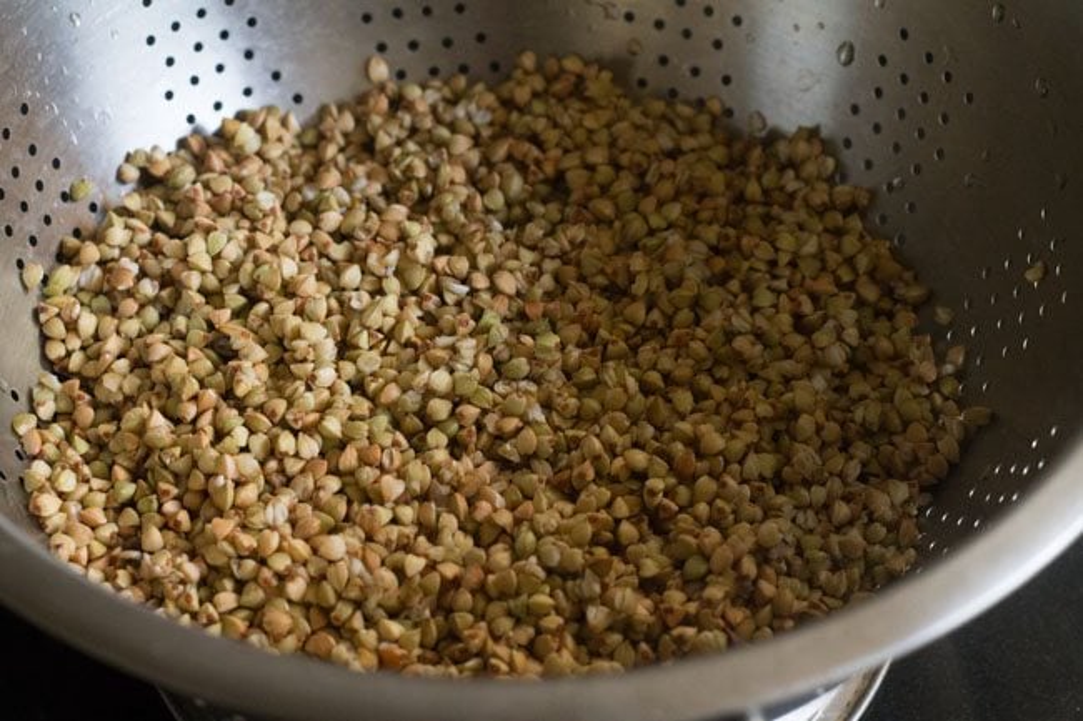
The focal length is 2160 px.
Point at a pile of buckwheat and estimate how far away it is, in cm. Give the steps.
Pixel: (487, 380)
Opposite edges: (40, 380), (987, 413)
Size in pixels = √((987 - 40)² + (413 - 380)²) = 948 px
Real size ≈ 17.0 cm
Distance from the camera = focal length · real size / size in pixels = 2160 · 17.0 / 948 = 38.7 cm
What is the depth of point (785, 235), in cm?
40.7
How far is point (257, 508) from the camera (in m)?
0.368
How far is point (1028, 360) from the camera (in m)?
0.372
